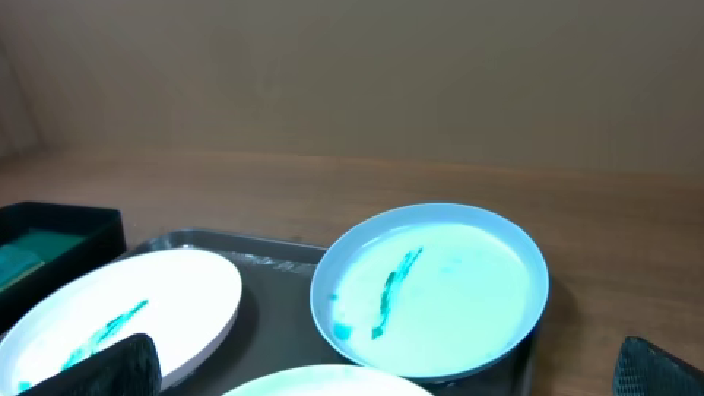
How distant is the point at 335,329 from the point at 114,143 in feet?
2.33

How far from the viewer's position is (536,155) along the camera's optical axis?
587 mm

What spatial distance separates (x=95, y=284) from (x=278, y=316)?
0.18 metres

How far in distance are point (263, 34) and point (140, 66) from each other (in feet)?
0.82

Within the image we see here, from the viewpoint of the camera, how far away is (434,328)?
0.35m

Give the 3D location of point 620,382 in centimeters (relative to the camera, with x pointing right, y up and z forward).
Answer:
(5.3, -3.7, 9.1)

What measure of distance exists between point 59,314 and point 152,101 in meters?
0.48

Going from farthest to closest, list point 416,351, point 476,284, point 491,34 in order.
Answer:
point 491,34 → point 476,284 → point 416,351

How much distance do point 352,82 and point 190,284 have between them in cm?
34.3

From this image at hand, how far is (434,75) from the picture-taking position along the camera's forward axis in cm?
59.4

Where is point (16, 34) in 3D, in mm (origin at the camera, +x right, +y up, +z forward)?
(-589, 289, 866)

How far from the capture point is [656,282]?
37.3 centimetres

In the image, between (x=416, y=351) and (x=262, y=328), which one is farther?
(x=262, y=328)

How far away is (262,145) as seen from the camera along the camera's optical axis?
760 mm

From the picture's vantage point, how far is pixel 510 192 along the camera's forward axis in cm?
54.6

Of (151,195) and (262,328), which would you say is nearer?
(262,328)

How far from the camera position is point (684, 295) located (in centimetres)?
35.5

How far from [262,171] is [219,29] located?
0.21 meters

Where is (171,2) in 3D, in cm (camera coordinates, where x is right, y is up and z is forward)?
(-26.2, 28.7, 70.3)

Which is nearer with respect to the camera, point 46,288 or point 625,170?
point 46,288

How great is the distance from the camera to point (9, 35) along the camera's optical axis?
0.88 meters

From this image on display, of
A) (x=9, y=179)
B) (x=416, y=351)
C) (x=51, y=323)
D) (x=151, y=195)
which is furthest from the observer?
(x=9, y=179)

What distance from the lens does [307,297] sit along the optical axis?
16.43 inches
